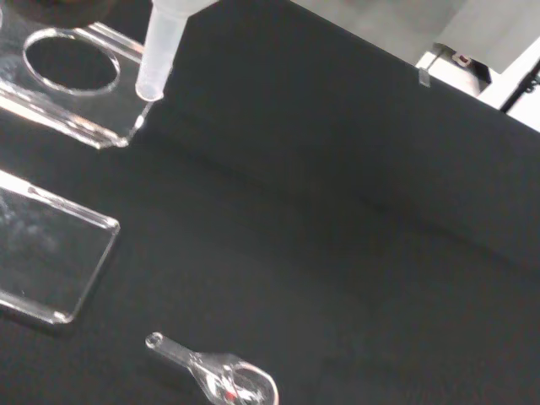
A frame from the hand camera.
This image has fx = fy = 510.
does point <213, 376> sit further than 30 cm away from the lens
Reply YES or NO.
YES
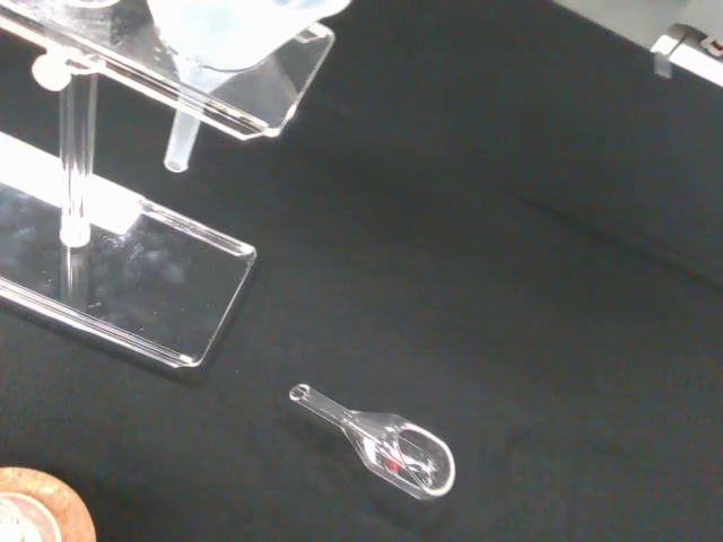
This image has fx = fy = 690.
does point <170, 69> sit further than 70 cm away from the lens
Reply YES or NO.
NO
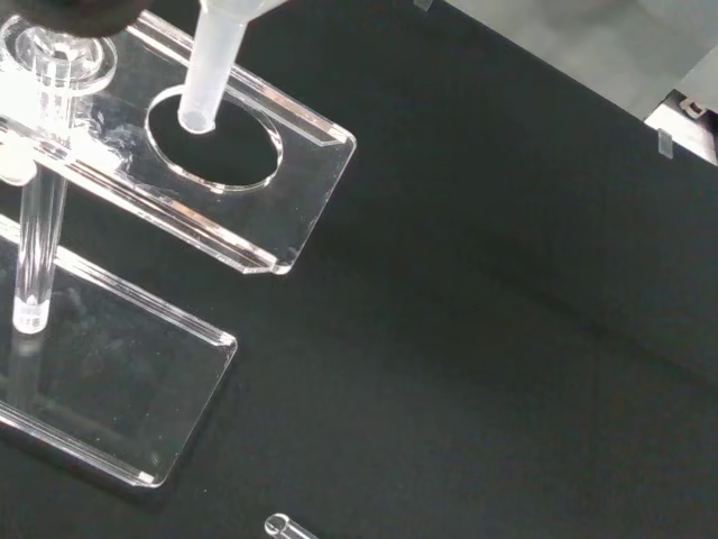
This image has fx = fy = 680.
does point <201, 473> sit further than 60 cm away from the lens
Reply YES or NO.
NO
